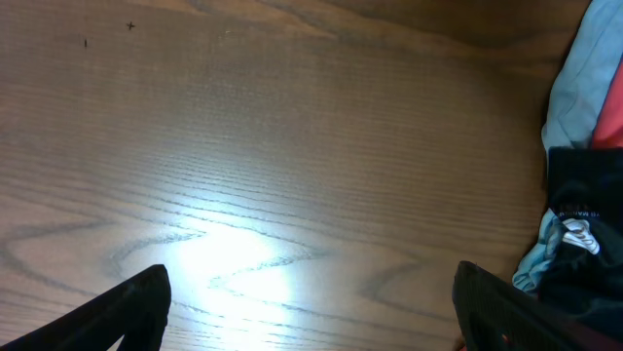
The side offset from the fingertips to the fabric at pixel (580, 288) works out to 22.6 cm to the right.
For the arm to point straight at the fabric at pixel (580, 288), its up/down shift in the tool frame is 12.3 cm down.
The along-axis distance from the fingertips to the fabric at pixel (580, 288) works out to 12.8 cm.
